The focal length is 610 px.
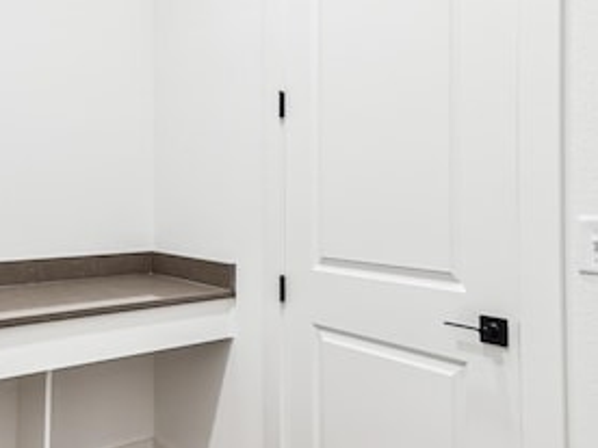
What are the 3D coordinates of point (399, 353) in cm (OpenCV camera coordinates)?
(26, 34, 170)

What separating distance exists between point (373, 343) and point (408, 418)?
8.4 inches

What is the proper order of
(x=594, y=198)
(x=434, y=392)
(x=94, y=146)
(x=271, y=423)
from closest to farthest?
(x=594, y=198)
(x=434, y=392)
(x=271, y=423)
(x=94, y=146)

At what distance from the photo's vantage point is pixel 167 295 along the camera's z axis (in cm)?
214

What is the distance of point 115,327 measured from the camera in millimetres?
1988

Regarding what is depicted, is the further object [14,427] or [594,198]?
[14,427]

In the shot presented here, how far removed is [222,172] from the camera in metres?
2.26

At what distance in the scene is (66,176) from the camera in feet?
7.90

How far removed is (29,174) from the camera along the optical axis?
2.30 meters

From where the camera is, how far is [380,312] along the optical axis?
1730 mm

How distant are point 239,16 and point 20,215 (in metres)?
1.13

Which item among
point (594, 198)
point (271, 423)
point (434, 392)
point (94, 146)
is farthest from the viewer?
point (94, 146)

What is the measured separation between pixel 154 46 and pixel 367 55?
1272 mm

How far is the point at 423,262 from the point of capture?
1628 mm

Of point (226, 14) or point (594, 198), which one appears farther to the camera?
point (226, 14)

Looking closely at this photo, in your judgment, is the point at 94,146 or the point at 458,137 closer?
the point at 458,137

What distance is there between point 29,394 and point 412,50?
1.74 metres

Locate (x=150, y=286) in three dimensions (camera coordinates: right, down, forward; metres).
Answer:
(-0.59, 0.24, 2.34)

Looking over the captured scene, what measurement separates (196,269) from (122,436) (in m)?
0.84

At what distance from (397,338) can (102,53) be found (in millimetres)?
1701

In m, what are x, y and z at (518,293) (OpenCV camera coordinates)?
(0.47, 0.15, 1.43)

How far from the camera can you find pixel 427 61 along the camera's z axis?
158 centimetres

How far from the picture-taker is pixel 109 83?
2.52m
